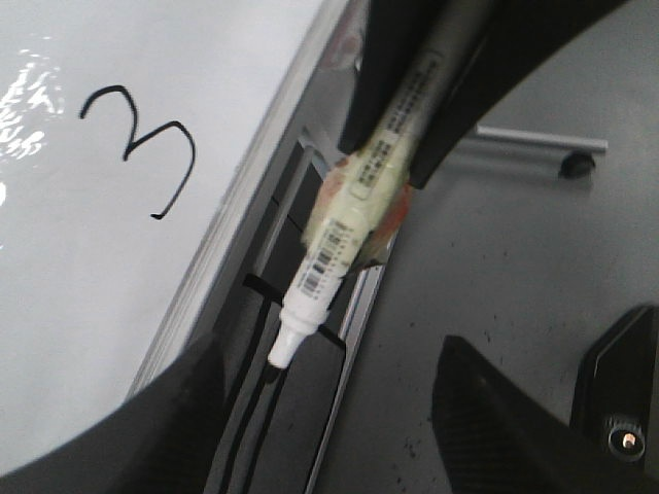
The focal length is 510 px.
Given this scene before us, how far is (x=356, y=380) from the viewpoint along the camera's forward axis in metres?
1.100

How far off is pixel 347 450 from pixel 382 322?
273 mm

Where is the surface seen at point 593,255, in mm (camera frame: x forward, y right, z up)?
(1084, 558, -62)

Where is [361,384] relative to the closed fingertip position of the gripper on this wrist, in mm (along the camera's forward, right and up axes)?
(976, 69, -306)

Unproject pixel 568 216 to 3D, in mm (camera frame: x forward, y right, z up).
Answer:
(1139, 532, 22)

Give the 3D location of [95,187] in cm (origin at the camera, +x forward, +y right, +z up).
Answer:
(28.9, -13.3, 2.2)

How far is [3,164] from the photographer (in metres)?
0.264

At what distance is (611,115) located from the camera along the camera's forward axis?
122.5 cm

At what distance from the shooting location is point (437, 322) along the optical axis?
111.0 centimetres

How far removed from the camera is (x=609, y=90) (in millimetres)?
1255

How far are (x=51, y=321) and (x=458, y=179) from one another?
1101 mm

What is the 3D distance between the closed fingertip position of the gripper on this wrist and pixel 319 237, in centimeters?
4.3

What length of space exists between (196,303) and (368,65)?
226 millimetres

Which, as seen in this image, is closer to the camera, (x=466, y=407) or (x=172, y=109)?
(x=466, y=407)

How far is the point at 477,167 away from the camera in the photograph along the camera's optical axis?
1.256 meters

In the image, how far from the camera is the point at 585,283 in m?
1.062

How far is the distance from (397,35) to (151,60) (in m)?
0.233

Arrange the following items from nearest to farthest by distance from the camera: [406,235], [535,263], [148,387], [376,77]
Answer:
[148,387] < [376,77] < [535,263] < [406,235]

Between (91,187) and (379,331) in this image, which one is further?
(379,331)

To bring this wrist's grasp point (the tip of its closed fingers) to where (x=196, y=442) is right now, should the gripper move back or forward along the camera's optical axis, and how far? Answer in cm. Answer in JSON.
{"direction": "back", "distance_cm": 2.4}

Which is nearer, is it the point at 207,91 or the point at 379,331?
the point at 207,91

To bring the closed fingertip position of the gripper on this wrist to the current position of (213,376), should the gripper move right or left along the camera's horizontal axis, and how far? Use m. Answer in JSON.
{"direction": "left", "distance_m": 0.023}

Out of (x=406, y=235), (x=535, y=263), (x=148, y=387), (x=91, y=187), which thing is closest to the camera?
(x=148, y=387)

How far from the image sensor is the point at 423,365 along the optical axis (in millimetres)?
1075

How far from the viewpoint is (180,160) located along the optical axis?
31.9 cm

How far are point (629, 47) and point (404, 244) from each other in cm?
76.3
